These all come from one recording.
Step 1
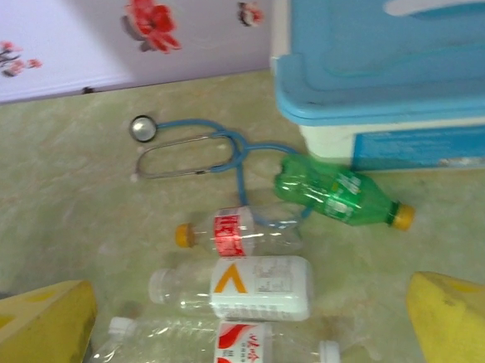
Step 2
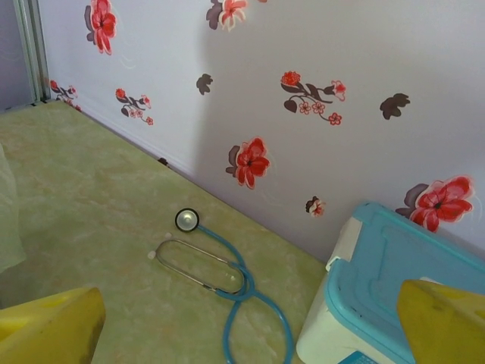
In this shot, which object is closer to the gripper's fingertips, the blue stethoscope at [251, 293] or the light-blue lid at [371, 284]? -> the light-blue lid
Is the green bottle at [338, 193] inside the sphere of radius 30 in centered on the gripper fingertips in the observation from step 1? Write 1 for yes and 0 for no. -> 1
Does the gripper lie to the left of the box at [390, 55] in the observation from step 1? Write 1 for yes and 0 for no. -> 1
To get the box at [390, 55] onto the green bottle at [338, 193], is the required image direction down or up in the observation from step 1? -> down
